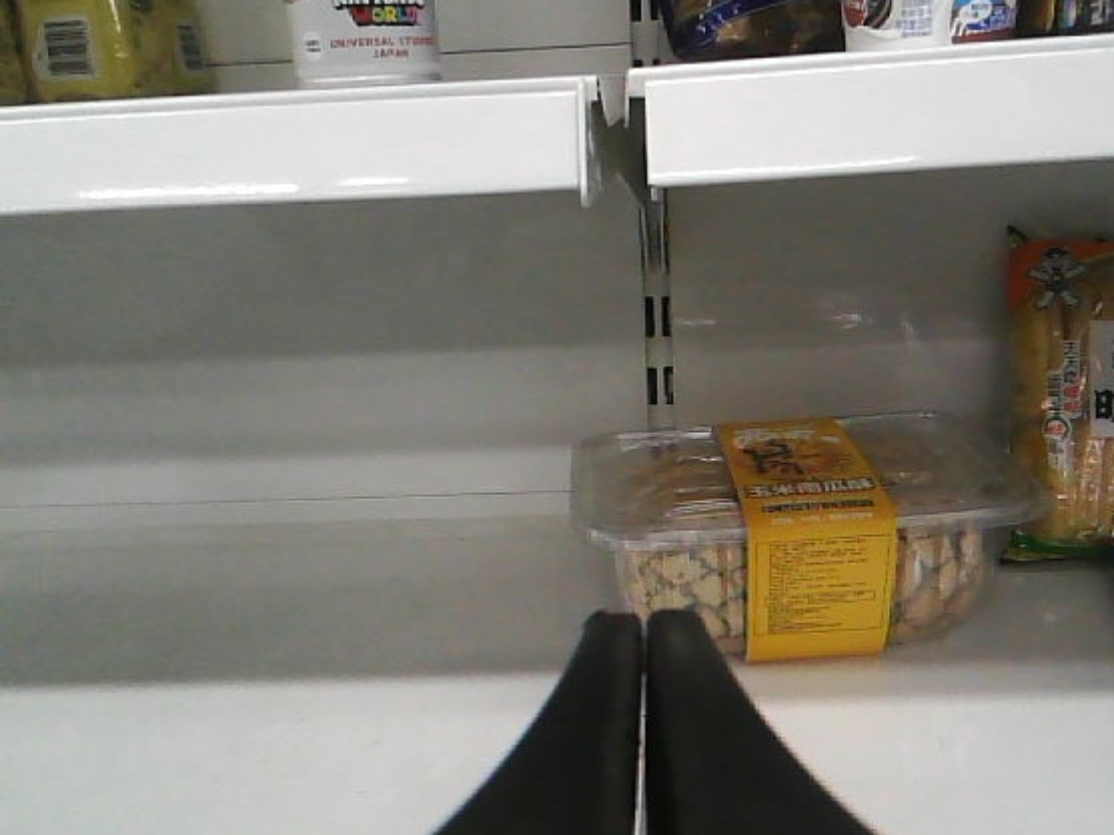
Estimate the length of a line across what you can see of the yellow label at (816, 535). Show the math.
Physical size ≈ 7.1 cm
Edge pixels: (749, 545), (895, 525)
Apparent size = √((895 − 749)² + (545 − 525)²) = 147 px
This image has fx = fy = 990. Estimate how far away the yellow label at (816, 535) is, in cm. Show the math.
Distance from the camera = focal length × physical size ÷ apparent size = 990 × 7.1 ÷ 147 = 47.8 cm
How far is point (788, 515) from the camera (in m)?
0.480
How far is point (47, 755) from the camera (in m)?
0.495
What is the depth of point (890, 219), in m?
0.636
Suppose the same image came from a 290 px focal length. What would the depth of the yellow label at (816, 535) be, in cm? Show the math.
Distance from the camera = focal length × physical size ÷ apparent size = 290 × 7.1 ÷ 147 = 14.0 cm
